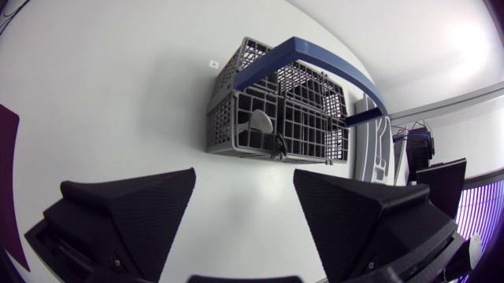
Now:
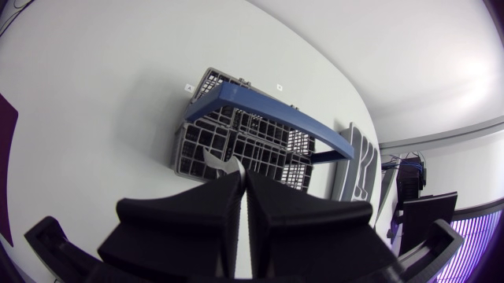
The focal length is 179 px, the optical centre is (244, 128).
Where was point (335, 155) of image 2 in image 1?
[369, 115]
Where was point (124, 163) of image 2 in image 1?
[153, 153]
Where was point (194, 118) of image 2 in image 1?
[247, 85]
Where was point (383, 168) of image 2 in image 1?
[393, 140]
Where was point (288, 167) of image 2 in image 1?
[330, 131]
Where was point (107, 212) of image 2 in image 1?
hidden
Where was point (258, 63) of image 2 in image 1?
[274, 39]
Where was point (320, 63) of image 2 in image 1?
[327, 38]
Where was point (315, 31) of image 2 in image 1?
[319, 7]
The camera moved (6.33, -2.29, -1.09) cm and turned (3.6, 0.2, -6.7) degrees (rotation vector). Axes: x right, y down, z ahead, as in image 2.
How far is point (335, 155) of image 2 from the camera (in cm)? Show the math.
In image 1: (369, 115)
Lens distortion: too large to triangulate
Depth by eye ≈ 24.6 cm
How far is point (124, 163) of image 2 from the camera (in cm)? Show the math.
In image 1: (153, 153)
Lens distortion: too large to triangulate
Depth by eye ≈ 25.3 cm
